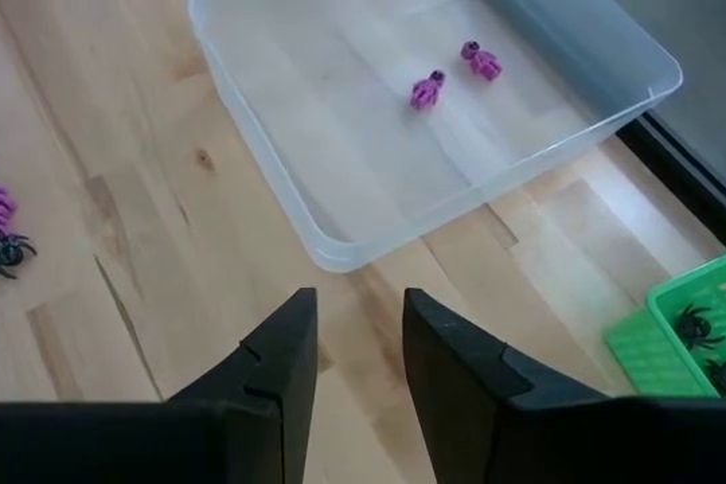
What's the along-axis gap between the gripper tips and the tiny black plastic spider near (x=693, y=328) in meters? 0.132 m
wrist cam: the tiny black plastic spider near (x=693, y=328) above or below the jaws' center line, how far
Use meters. down by 0.085 m
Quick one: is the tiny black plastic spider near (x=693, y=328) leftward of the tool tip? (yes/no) no
